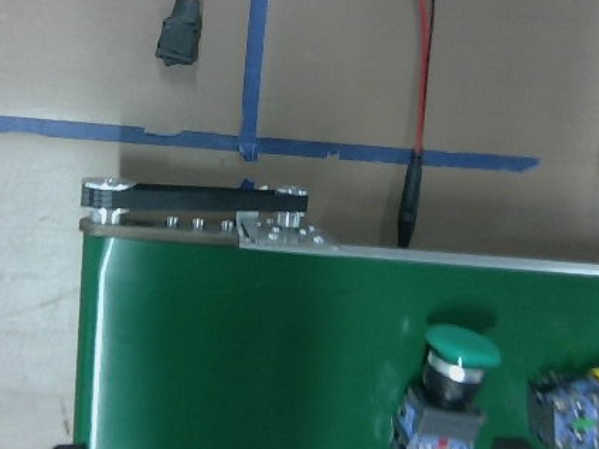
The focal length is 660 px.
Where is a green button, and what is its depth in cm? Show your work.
Pixel: (458, 344)
Opposite edges: (427, 335), (501, 359)
Span in the image = √((501 − 427)² + (359 − 335)²) = 78 px
Physical span ≈ 4.1 cm
Depth = focal length × physical span ÷ span in the image = 660 × 4.1 ÷ 78 = 34.7 cm
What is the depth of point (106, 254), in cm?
32.7
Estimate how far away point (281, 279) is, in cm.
33.8
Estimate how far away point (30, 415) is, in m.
0.423
